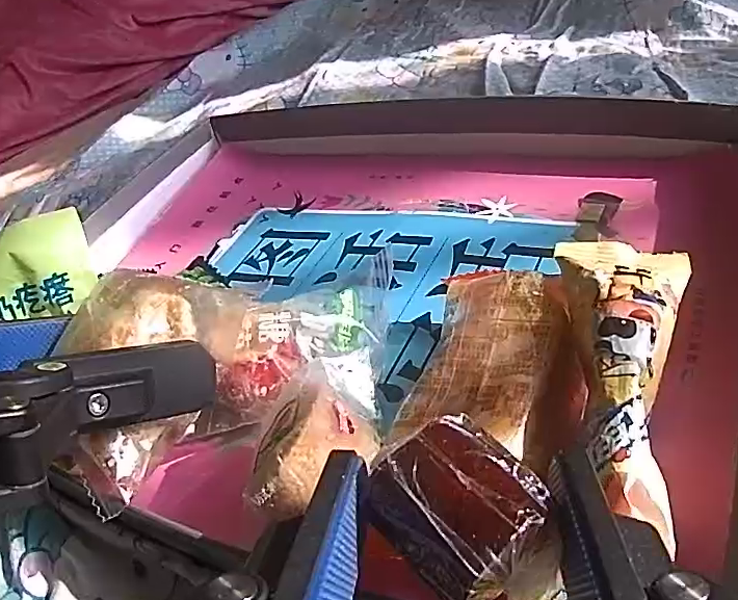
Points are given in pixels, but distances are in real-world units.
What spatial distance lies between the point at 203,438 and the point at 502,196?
0.530ft

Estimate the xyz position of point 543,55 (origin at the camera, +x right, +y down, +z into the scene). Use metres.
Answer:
(0.117, -0.171, 0.409)

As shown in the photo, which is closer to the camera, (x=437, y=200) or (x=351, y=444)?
(x=351, y=444)

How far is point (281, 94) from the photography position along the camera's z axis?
1.435 feet

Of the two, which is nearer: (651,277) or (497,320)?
(651,277)

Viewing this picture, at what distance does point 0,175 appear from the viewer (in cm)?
54.3

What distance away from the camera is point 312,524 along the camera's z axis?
98 millimetres

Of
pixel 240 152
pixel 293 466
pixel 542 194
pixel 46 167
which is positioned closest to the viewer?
pixel 293 466

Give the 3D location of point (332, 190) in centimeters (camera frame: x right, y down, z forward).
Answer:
(-1.9, -5.4, 31.2)

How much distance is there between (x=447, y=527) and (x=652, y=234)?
156 mm

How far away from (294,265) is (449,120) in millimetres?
106

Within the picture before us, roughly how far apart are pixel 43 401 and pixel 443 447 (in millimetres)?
81

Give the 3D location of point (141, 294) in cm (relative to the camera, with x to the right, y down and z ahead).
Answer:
(-6.6, -0.1, 17.7)

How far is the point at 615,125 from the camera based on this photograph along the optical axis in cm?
25.8

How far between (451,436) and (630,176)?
0.18 metres

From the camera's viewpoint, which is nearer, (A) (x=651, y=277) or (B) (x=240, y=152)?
(A) (x=651, y=277)

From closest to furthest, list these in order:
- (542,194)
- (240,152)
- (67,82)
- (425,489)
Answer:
(425,489), (542,194), (240,152), (67,82)

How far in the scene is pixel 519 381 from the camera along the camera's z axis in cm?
15.3

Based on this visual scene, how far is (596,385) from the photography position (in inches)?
5.24

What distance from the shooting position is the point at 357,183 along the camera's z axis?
0.31 meters

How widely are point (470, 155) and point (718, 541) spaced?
0.22 m

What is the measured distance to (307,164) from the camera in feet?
1.11

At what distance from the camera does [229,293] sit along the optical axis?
0.608ft
